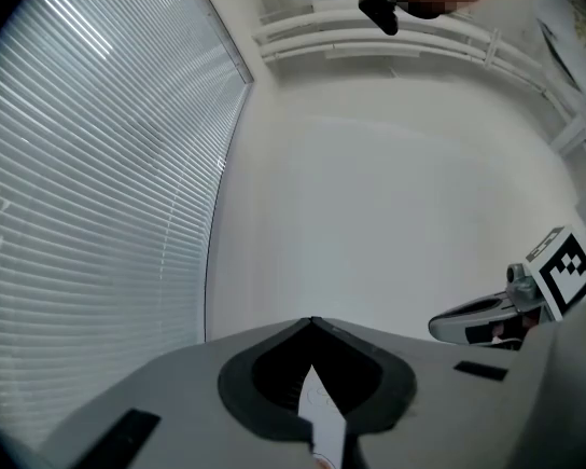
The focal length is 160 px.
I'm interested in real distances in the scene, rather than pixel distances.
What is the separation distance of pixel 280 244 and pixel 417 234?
63.2 cm

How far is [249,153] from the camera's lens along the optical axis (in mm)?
817

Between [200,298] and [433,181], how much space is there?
3.707 feet

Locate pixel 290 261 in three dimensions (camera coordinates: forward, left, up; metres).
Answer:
(0.742, 0.013, -0.124)

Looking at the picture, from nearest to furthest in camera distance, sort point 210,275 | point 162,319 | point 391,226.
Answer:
point 162,319 → point 210,275 → point 391,226

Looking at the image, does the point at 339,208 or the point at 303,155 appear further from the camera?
the point at 303,155

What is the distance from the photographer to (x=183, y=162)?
47.4 cm

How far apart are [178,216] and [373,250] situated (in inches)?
29.12

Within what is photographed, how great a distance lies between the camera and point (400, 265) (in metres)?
0.59

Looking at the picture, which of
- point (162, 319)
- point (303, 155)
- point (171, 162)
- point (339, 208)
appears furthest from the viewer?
point (303, 155)

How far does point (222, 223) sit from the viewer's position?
615mm

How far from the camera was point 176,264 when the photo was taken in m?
0.44

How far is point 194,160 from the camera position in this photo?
0.52m

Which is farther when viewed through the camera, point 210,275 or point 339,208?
point 339,208

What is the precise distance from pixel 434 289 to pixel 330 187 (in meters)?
0.68

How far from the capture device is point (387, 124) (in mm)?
781

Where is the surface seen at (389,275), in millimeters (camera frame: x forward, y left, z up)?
(598, -401, -170)

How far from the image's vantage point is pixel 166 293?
393 mm

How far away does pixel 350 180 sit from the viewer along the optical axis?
0.76 metres

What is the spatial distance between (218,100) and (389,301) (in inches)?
45.38

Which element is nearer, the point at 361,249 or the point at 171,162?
the point at 171,162

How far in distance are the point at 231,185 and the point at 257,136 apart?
445 millimetres

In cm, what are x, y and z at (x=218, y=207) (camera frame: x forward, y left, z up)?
(60.7, 29.2, 10.6)
